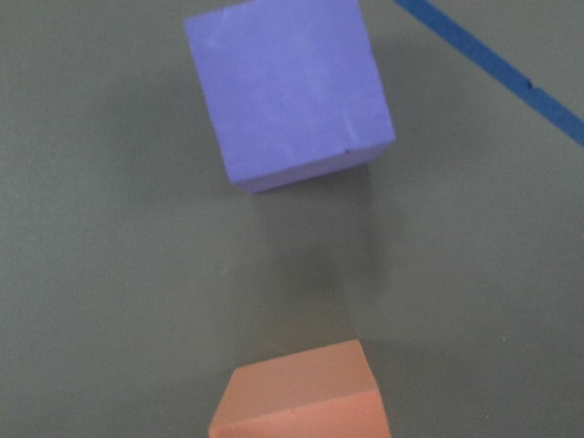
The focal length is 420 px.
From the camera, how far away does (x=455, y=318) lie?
8.10 inches

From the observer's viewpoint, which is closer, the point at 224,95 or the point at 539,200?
the point at 224,95

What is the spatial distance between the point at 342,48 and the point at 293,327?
5.10 inches

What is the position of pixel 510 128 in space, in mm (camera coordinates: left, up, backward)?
(-104, 44, -202)

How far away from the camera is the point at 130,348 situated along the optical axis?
0.212 m

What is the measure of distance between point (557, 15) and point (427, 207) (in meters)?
0.109

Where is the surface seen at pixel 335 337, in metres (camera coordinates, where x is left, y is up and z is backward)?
(-0.021, -0.057, -0.208)

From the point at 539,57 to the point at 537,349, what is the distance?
0.140m

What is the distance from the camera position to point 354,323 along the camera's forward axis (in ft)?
0.682

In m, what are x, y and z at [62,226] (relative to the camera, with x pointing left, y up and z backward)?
(0.115, -0.003, -0.212)

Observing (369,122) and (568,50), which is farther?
(568,50)

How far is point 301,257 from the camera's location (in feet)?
0.681

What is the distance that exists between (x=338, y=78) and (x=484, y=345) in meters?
0.147

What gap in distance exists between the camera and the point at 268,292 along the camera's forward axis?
0.209m

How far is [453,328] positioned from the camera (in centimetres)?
20.6

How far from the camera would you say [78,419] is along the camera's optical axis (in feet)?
0.704

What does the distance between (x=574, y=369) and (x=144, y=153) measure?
234 mm

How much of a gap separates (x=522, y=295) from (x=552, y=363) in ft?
0.120

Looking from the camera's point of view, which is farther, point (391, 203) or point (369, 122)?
point (391, 203)

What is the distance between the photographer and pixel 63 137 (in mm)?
210

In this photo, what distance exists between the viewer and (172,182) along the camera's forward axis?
209mm
